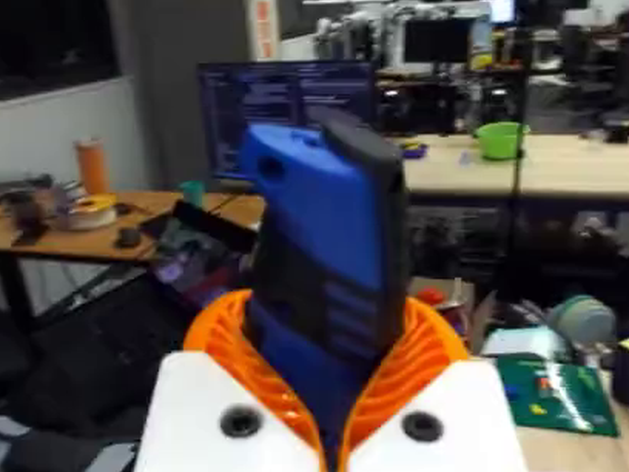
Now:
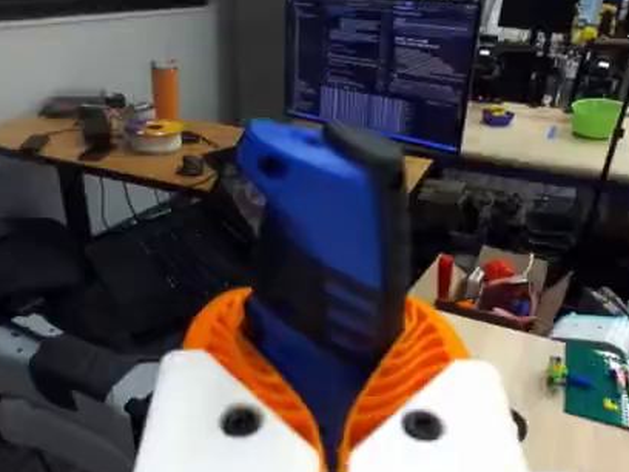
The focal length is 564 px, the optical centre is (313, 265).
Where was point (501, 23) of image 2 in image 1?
[406, 59]
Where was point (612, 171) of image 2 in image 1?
[522, 189]
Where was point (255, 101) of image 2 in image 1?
[182, 167]
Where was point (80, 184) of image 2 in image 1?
[18, 271]
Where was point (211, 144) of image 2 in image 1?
[146, 212]
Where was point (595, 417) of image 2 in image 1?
[524, 422]
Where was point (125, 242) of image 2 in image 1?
[74, 323]
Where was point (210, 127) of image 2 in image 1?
[143, 195]
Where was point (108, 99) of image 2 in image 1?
[35, 181]
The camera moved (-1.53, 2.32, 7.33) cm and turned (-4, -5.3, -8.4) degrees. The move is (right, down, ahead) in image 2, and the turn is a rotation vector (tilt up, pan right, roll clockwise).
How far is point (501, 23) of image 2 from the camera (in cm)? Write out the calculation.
In image 1: (406, 59)
Lens distortion: small
Without the rotation = (406, 59) rotated by (4, 5.3, 8.4) degrees = (498, 29)
Shift in y = 29 - 23 = 6 px, too small to triangulate
Depth by eye ~ 506.2 cm
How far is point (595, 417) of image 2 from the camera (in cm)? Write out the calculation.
In image 1: (524, 422)
Lens distortion: small
Without the rotation = (524, 422) rotated by (4, 5.3, 8.4) degrees = (558, 419)
Shift in x = 558 - 595 = -37 px
Pixels from centre = 558 - 313 = 245 px
Depth = (focal length * move right - pixels from centre * move ahead) / shift = (564 * (-1.53) - 245 * 7.33) / (-37) = (-862.92 - 1795.85) / (-37) = -2658.77 / (-37) = 71.9 cm
